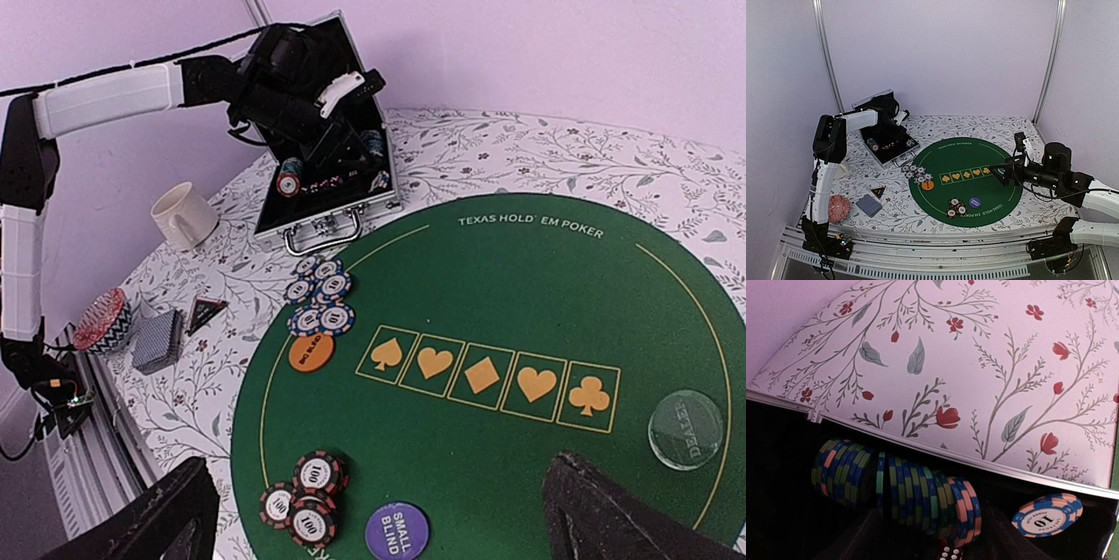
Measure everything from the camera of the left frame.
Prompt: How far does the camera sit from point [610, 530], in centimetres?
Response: 6.0

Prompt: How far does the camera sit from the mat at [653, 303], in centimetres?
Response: 29.0

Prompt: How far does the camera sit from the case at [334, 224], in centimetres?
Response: 52.4

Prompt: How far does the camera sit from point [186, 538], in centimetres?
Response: 7.7

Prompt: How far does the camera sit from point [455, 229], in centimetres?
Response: 44.3

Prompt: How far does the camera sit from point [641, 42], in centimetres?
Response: 37.0

